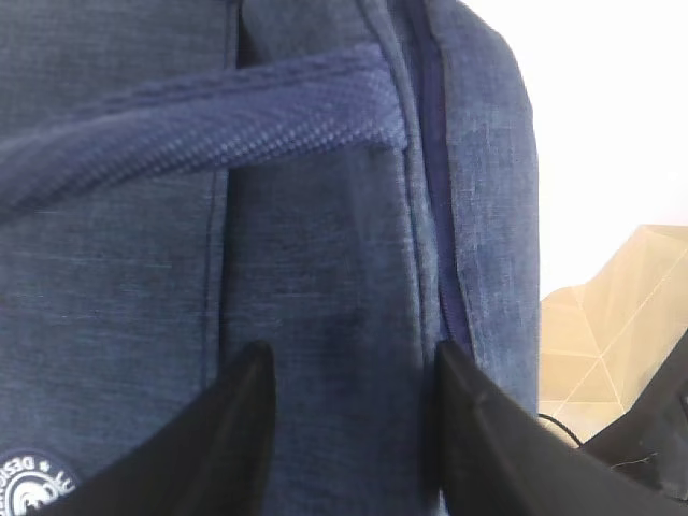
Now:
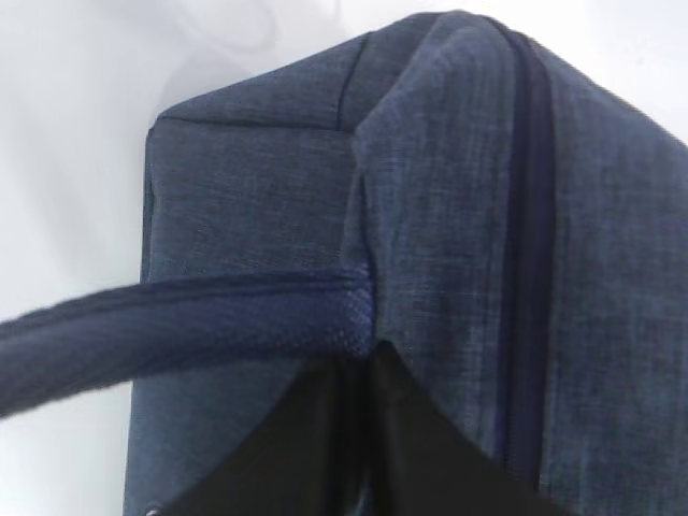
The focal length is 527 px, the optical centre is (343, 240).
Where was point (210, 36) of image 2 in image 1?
out of view
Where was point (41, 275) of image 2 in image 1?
out of view
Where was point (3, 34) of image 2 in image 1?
out of view
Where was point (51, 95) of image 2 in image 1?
out of view
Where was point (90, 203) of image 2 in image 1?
out of view
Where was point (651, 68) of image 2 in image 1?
out of view
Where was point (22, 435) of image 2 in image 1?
out of view
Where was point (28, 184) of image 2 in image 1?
out of view
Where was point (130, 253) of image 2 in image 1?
out of view
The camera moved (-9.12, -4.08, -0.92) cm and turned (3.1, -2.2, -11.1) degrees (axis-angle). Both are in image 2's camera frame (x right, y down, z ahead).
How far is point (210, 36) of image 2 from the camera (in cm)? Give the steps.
Match in image 1: out of view, so can't triangulate
Estimated depth ≈ 23.6 cm
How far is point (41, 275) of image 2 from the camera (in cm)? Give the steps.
Match in image 1: out of view, so can't triangulate
Estimated depth ≈ 22.0 cm
